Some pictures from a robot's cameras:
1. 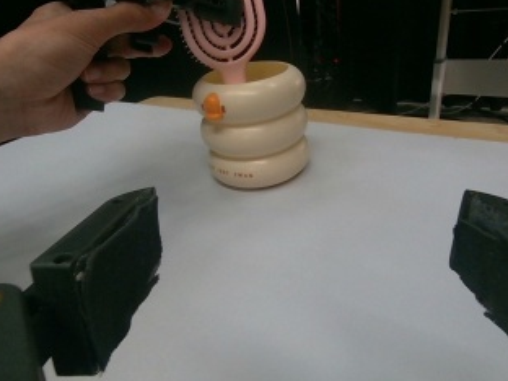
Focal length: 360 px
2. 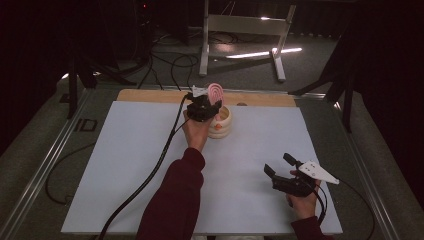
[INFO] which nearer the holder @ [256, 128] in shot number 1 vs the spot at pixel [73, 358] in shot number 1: the spot at pixel [73, 358] in shot number 1
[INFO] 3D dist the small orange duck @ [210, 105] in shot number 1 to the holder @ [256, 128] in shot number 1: 42 millimeters
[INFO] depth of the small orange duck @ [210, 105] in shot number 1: 290 millimeters
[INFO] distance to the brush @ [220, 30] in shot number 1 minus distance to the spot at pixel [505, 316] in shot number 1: 209 millimeters
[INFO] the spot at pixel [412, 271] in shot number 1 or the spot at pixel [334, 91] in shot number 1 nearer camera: the spot at pixel [412, 271] in shot number 1
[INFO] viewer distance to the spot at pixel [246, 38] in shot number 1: 283 millimeters
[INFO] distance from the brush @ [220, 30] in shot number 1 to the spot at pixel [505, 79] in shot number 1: 1543 millimeters
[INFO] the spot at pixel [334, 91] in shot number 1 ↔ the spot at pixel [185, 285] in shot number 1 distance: 1929 millimeters
